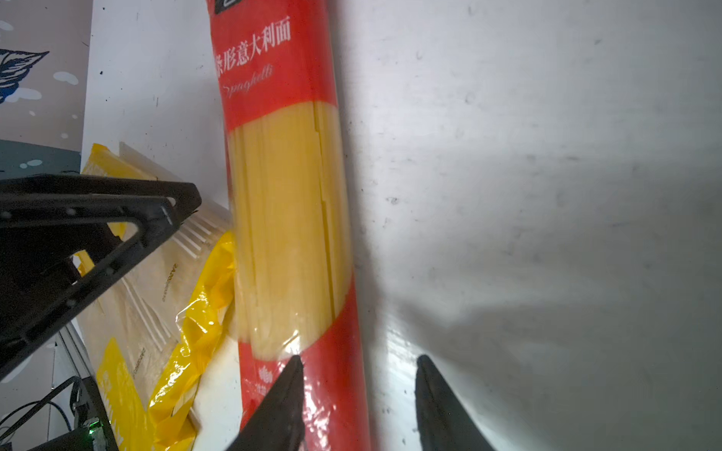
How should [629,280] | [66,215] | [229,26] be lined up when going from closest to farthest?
[629,280], [66,215], [229,26]

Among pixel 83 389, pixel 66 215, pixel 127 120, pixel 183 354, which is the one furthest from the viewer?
pixel 83 389

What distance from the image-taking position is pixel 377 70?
0.410ft

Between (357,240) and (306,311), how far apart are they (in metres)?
0.040

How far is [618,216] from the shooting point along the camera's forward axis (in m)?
0.081

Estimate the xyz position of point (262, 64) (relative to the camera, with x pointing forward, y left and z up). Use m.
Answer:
(0.127, 0.049, 0.075)

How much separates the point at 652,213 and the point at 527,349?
2.19 inches

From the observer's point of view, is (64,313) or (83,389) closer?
(64,313)

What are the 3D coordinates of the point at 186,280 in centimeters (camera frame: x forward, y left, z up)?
(17.5, 11.9, -3.5)

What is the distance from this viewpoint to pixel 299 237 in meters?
0.117

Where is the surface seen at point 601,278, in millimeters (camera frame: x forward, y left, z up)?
(84, -77, -16)

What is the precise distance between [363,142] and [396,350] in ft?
0.313

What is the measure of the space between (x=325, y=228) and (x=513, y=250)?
0.076m

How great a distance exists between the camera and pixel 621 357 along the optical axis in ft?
0.268

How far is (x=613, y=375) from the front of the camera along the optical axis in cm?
8.3

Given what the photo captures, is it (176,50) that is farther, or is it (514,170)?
(176,50)

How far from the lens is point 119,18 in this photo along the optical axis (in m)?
0.324

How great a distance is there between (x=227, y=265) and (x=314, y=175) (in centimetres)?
9.5

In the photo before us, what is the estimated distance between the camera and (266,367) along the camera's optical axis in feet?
0.409

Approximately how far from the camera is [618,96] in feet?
0.264

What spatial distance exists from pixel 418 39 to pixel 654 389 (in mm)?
142

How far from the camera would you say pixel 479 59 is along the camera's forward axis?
3.96 inches

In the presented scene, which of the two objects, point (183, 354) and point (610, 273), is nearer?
point (610, 273)
